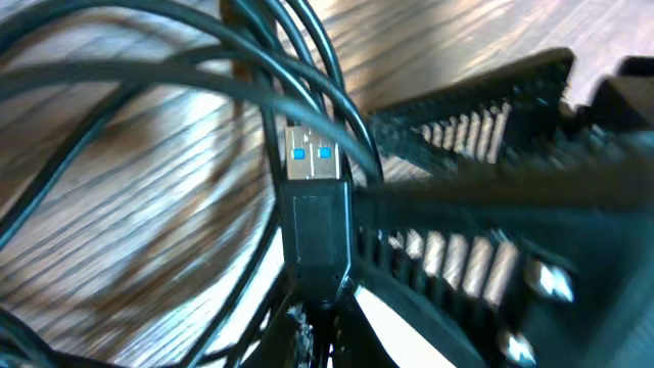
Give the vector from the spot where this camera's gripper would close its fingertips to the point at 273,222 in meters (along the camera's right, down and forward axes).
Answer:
(-0.023, -0.017, 0.051)

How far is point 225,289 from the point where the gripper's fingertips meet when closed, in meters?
0.067

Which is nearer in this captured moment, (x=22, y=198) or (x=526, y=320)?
(x=526, y=320)

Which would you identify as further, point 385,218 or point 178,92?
point 178,92

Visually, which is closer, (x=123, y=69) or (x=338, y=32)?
(x=123, y=69)

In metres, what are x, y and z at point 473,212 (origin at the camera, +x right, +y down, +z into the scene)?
(0.027, 0.005, 0.062)

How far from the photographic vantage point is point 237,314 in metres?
0.152

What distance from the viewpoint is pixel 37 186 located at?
10.0 centimetres

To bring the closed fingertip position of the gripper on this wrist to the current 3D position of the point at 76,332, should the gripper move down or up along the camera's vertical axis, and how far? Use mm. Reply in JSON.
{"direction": "down", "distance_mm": 20}

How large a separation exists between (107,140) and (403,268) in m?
0.099

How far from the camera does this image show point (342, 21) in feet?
0.442

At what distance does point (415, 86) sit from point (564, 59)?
0.065m

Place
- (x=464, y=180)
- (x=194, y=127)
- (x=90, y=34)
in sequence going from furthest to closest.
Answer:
(x=194, y=127), (x=90, y=34), (x=464, y=180)

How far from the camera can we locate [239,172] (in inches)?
5.19

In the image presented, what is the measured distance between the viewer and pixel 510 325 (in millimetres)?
75

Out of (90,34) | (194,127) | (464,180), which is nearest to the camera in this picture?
(464,180)

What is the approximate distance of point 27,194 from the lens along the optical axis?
0.099m

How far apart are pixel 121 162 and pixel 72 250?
1.34 inches

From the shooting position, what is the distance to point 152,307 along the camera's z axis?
0.130 m

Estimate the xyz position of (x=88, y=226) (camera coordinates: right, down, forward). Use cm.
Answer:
(-8.0, 1.4, 11.0)

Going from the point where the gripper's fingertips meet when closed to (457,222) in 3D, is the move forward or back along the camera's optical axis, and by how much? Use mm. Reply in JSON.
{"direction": "back", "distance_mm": 30}

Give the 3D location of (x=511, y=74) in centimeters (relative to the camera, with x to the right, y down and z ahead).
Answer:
(6.6, -4.0, 11.9)

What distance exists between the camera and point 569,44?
0.736 ft

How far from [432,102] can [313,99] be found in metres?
0.060

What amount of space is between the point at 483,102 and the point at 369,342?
10.3 cm

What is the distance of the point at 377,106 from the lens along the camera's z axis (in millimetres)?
157

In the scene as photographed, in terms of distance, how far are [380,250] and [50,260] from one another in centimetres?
10.7
